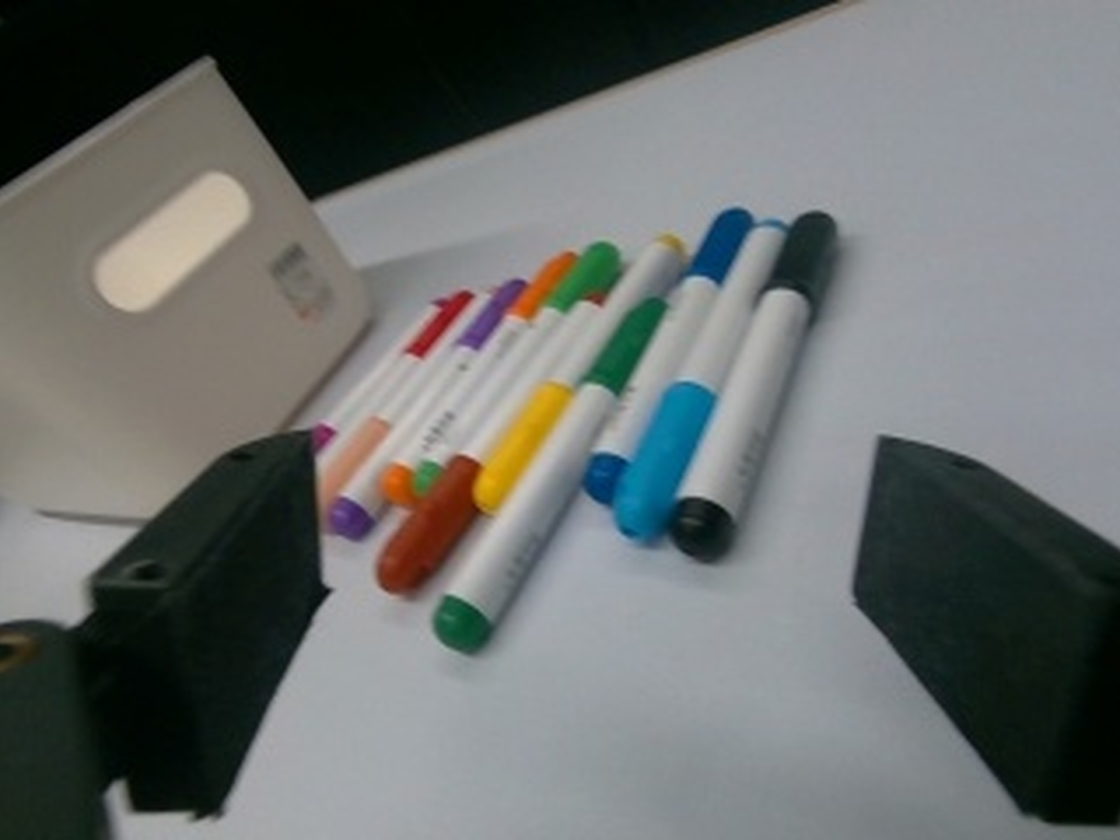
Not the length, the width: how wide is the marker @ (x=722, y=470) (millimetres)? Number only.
15
